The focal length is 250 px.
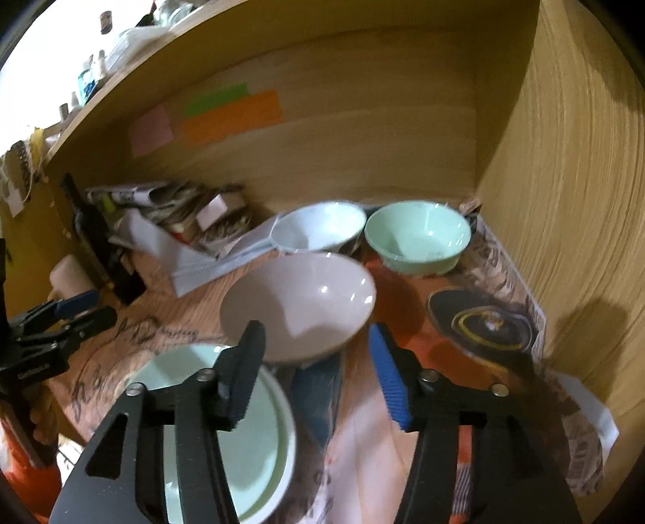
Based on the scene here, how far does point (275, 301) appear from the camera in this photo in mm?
299

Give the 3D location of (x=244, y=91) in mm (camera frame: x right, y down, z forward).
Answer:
(-119, -295, 329)

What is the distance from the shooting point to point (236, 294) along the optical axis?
27.0 centimetres

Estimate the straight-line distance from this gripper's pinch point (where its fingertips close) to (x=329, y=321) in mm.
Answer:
148

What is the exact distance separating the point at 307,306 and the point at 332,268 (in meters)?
0.054

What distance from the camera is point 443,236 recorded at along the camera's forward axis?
0.328 metres

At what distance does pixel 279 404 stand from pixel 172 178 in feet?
1.661

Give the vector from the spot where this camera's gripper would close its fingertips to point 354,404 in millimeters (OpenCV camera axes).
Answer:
(32, 82, 62)

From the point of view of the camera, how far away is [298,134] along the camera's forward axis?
1.211 feet

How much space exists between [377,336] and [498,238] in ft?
0.982

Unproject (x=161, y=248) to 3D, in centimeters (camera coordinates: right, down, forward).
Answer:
(-28.0, -3.5, 39.1)

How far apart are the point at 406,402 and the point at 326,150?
39.3 centimetres

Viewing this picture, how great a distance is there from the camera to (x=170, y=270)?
1.308 ft

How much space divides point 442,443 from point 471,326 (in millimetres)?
228

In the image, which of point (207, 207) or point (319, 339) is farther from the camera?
point (207, 207)

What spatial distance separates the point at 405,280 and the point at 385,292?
0.033 m

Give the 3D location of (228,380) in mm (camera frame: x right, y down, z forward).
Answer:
(-28, 36, 71)

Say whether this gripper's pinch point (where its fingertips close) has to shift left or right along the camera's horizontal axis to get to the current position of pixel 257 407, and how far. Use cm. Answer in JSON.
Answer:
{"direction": "left", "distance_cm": 5.0}

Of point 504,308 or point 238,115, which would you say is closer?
point 504,308

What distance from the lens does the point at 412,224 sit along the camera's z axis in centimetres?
36.1

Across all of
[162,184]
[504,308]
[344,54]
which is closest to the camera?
[504,308]

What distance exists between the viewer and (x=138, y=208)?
14.74 inches

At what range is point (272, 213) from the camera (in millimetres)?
476

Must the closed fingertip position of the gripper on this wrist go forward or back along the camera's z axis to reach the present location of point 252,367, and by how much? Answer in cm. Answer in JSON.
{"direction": "back", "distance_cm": 4.1}

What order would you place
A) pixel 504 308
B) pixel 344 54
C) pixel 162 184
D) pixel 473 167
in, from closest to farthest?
pixel 504 308 < pixel 344 54 < pixel 473 167 < pixel 162 184

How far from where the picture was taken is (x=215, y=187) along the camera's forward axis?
0.461 metres
